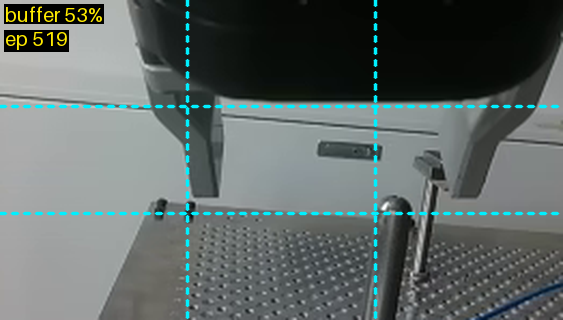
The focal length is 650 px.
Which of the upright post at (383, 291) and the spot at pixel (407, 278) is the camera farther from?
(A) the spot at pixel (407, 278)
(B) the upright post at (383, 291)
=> A
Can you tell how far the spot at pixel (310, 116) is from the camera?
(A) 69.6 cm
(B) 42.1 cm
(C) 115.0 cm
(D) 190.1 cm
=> C
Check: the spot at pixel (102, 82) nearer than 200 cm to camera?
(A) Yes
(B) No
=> A
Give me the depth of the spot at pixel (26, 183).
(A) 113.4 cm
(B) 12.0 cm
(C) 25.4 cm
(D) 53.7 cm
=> A
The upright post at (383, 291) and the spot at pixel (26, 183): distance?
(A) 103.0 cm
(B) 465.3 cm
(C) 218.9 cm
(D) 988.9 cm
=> A
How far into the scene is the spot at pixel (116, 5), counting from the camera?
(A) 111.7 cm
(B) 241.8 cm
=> A
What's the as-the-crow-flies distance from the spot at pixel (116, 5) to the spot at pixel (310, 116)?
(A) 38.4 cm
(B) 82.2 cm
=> A
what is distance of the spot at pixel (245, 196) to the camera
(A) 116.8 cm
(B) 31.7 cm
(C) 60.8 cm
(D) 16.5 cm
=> A
